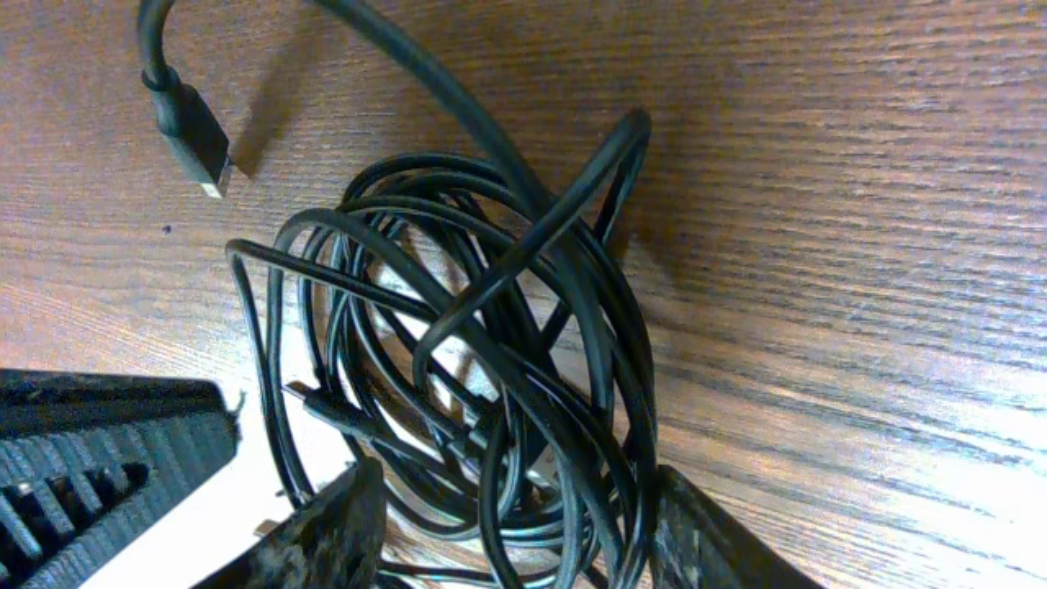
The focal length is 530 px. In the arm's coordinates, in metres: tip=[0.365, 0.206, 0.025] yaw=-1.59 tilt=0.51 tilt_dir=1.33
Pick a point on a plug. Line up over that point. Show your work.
Plug: at (198, 141)
Going straight down, the gripper lands at: (587, 406)
Error right in the picture: about -0.110 m
Error up in the picture: about 0.057 m
Picture right, in the arm's axes = (cos(yaw), sin(yaw)) = (cos(-1.59), sin(-1.59)) = (-0.019, -1.000)
Picture up, in the arm's axes = (-sin(yaw), cos(yaw)) = (1.000, -0.019)
Move = error right * picture right + error up * picture up = -0.110 * (-0.019, -1.000) + 0.057 * (1.000, -0.019) = (0.059, 0.109) m
New position = tip + move = (0.365, 0.206) + (0.059, 0.109) = (0.424, 0.315) m
Distance to move = sqrt(0.059^2 + 0.109^2) = 0.124 m
Lined up to begin with (within 0.02 m)? 0.124 >= 0.02, so no
